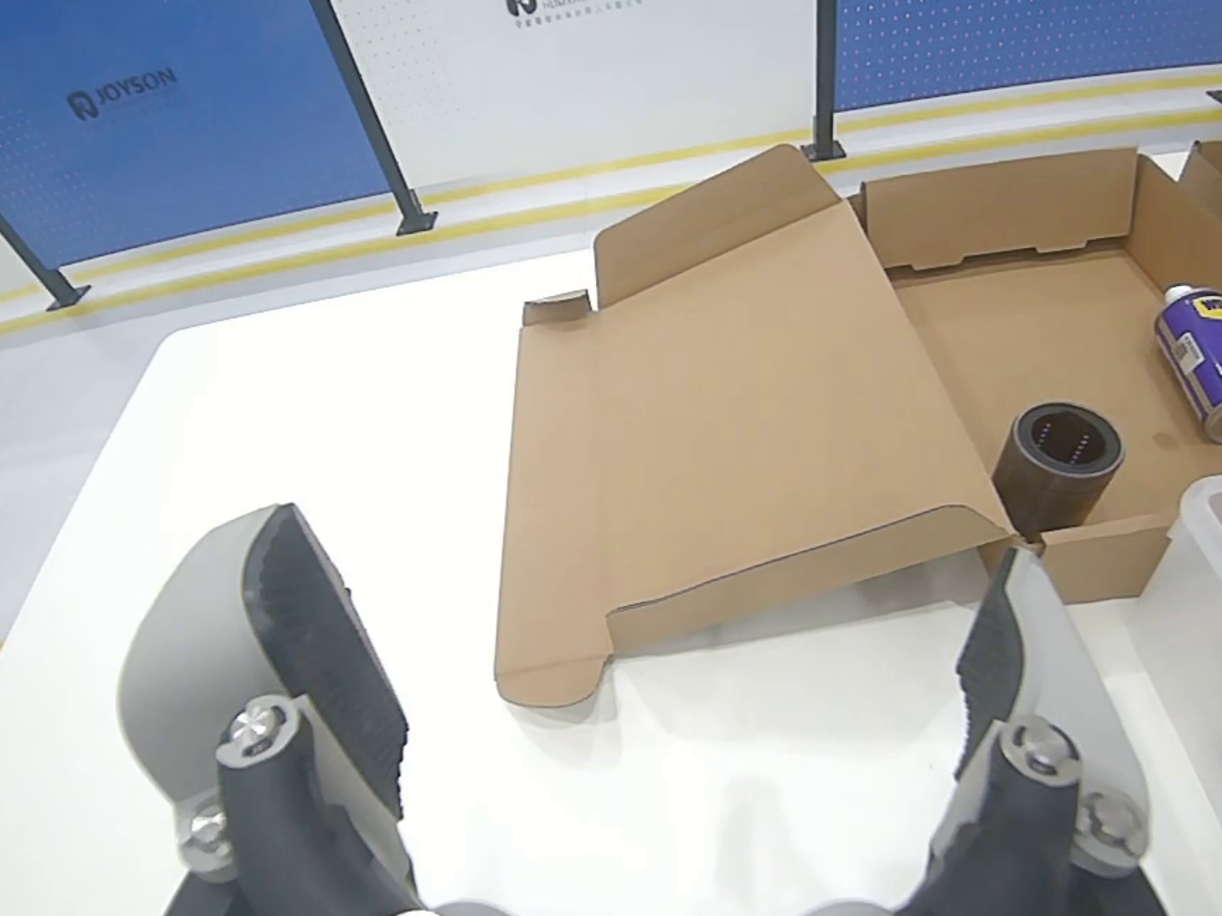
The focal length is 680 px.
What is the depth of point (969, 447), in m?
0.333
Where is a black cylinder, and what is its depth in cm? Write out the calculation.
Position in the image: (1059, 457)
Edge pixels: (1006, 441), (1097, 498)
Size in the image = √((1097 - 1006)² + (498 - 441)²) = 107 px
True size ≈ 4.9 cm
Distance = focal length · true size / size in the image = 680 · 4.9 / 107 = 31.1 cm
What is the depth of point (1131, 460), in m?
0.391
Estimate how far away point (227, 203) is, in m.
2.391
